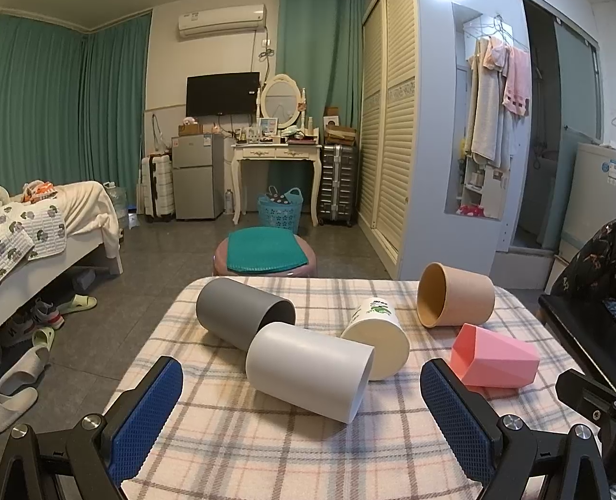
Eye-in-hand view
Looking through the camera, the spot at pixel (217, 451) is about 19 cm away.
From the viewpoint of this photo, the spot at pixel (448, 198) is 139 cm away.
When the spot at pixel (331, 276) and the spot at pixel (280, 30) are compared by camera distance, the farther is the spot at pixel (280, 30).
distance from the spot at pixel (366, 310) to the spot at pixel (448, 198) is roughly 132 cm
In this photo, of the spot at pixel (302, 282) and the spot at pixel (210, 186), the one closer to the camera is the spot at pixel (302, 282).
The range from the camera to the spot at pixel (366, 310) is 30 cm.
